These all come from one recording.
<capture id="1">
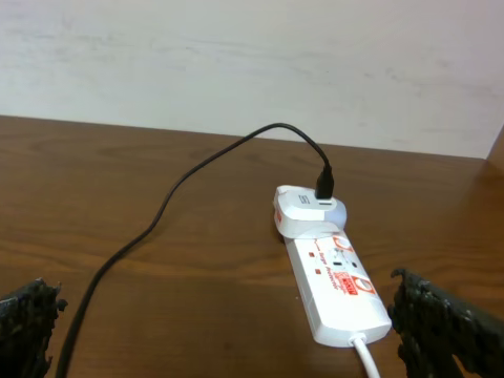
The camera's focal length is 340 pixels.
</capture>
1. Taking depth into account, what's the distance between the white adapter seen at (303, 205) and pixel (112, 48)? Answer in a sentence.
The distance from the white adapter seen at (303, 205) to pixel (112, 48) is 404 millimeters.
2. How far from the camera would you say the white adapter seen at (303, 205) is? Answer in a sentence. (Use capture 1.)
From where the picture was taken, the white adapter seen at (303, 205) is about 356 millimeters away.
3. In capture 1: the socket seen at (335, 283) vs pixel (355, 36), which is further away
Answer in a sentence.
Of the socket seen at (335, 283) and pixel (355, 36), the more remote from the camera is pixel (355, 36).
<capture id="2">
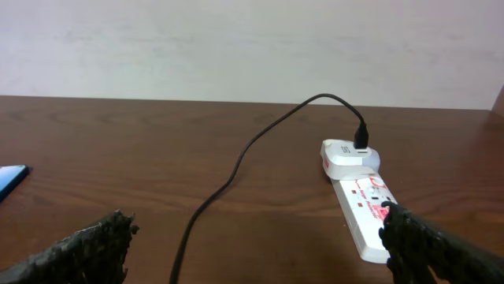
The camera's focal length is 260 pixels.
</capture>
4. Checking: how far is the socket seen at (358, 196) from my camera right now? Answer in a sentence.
The z-distance from the camera to the socket seen at (358, 196) is 315 millimeters.
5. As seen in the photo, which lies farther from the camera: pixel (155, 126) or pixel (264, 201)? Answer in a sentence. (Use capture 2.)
When pixel (155, 126) and pixel (264, 201) are compared by camera distance, the farther is pixel (155, 126).
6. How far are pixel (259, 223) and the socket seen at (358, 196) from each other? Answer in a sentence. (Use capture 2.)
Measured point to point, pixel (259, 223) and the socket seen at (358, 196) are 125 millimeters apart.
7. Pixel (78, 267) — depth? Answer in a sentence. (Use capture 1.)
The z-distance from the camera to pixel (78, 267) is 304 millimeters.
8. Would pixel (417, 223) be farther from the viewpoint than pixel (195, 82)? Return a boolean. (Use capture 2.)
False
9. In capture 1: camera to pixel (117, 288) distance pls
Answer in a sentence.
From the lens, pixel (117, 288) is about 291 millimeters away.
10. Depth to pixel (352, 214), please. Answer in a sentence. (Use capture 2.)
The depth of pixel (352, 214) is 297 millimeters.
